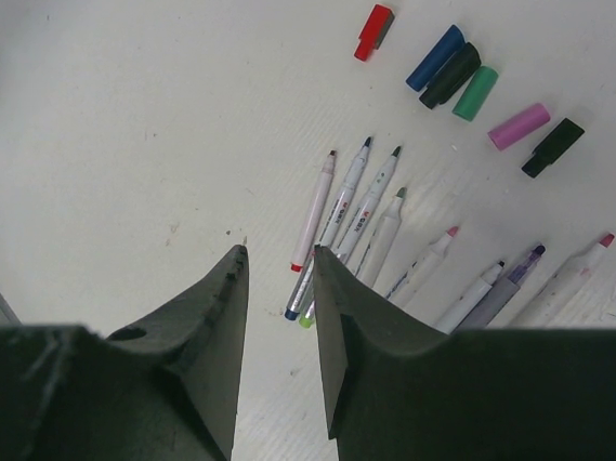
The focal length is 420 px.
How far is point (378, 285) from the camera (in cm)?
27.3
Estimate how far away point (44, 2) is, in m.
0.42
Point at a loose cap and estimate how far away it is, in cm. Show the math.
Position in the image: (475, 93)
Edges: (461, 117), (491, 68)
Span in pixels = √((491 - 461)² + (117 - 68)²) = 57 px
Physical span ≈ 3.1 cm
Depth = focal length · physical span / span in pixels = 420 · 3.1 / 57 = 22.8 cm
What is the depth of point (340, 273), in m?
0.11
